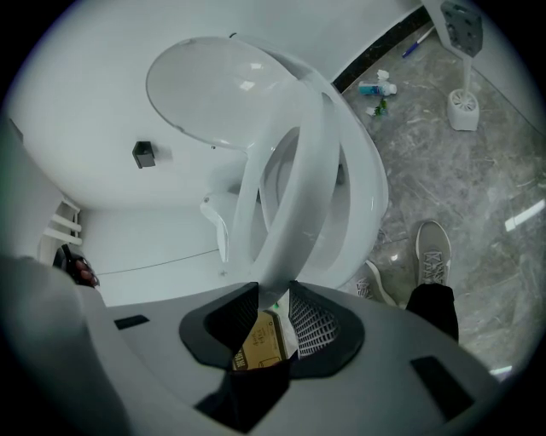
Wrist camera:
the surface at 171,280 ↔ the bowl at 372,204 distance (centimetres): 189.2
shallower of the bowl at 372,204 and the surface at 332,295: surface at 332,295
the surface at 171,280 z-depth (centimetres): 122.6
depth reading for the surface at 191,237 (centimetres): 148.6
